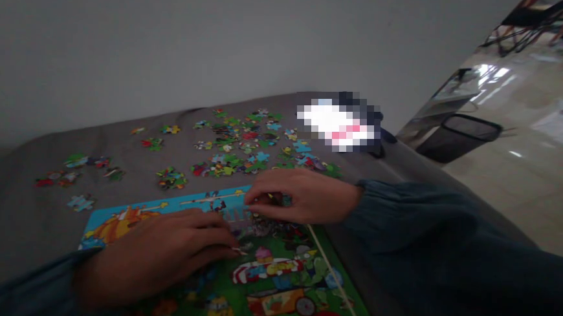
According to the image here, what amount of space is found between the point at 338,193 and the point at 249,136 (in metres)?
0.23

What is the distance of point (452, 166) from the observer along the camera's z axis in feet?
4.44

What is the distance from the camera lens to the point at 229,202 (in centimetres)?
29.3

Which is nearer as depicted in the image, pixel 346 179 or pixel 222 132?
pixel 346 179

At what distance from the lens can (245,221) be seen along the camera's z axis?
27.2cm

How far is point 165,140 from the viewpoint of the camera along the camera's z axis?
0.37 m

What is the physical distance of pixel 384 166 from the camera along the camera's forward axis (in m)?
0.36

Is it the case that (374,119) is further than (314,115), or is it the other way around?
(314,115)

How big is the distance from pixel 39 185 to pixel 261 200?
0.36m

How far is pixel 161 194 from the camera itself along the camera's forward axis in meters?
0.29

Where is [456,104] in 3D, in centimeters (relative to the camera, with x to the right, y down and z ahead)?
(94.9, -39.8, 130.1)

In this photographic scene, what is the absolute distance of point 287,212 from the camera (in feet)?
0.73

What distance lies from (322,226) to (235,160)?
0.605ft

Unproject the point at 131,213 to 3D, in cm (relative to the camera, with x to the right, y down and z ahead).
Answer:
(-20.8, 10.3, 26.3)

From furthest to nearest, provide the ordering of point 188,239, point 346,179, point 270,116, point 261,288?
1. point 270,116
2. point 346,179
3. point 261,288
4. point 188,239

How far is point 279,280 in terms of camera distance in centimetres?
22.8

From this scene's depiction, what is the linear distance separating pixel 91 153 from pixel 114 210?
16.8cm

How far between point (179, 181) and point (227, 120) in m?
0.20

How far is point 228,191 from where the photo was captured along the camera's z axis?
30.5 cm

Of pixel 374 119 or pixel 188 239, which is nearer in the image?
pixel 188 239

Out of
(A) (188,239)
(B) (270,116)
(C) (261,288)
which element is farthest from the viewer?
(B) (270,116)

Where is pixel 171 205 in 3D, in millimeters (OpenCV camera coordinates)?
(-158, 92, 281)

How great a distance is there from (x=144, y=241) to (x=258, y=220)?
14.7 cm
